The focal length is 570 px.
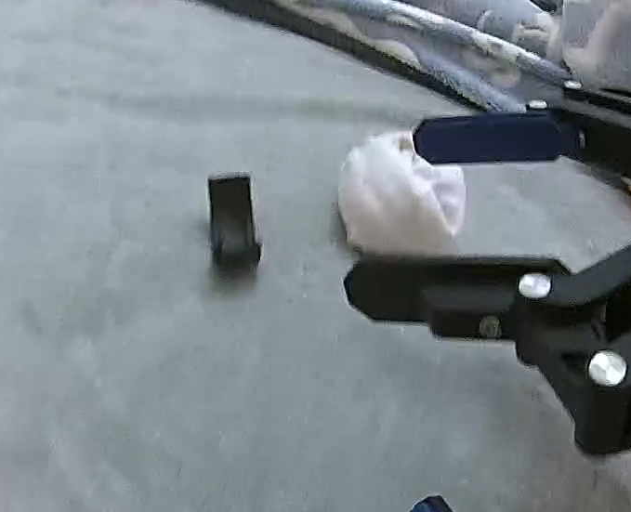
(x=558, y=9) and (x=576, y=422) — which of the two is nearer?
(x=576, y=422)

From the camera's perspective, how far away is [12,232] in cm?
24.3

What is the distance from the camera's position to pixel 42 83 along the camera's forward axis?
1.210ft

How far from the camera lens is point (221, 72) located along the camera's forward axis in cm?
41.7

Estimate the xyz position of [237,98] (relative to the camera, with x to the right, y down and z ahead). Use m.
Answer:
(-0.050, -0.109, 0.381)

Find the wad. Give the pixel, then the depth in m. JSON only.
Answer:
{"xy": [400, 190], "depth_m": 0.254}

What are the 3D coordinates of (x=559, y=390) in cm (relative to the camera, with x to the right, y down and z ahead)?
(4.7, 2.3, 9.9)

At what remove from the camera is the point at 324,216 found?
0.955 ft

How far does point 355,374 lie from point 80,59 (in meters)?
0.35

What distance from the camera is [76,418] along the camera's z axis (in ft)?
0.59

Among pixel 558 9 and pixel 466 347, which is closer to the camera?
pixel 466 347

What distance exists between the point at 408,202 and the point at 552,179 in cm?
18.5

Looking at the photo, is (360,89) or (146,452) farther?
(360,89)

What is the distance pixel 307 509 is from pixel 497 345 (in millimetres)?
120

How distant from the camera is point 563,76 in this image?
0.42 m

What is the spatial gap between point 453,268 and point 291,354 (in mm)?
103

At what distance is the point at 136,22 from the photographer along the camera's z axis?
1.628 feet

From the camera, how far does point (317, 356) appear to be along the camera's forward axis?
21.8 cm
